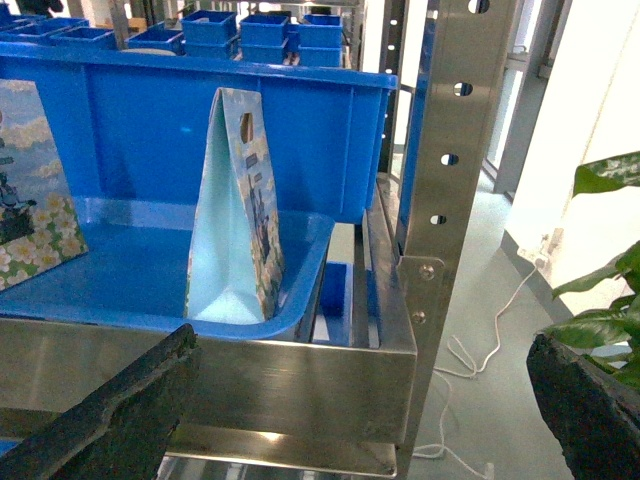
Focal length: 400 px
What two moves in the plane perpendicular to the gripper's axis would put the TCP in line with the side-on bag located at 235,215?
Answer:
0.07 meters left; 0.04 meters down
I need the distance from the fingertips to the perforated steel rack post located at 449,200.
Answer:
Approx. 0.23 meters
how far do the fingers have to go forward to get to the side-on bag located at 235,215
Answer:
Approx. 0.16 meters
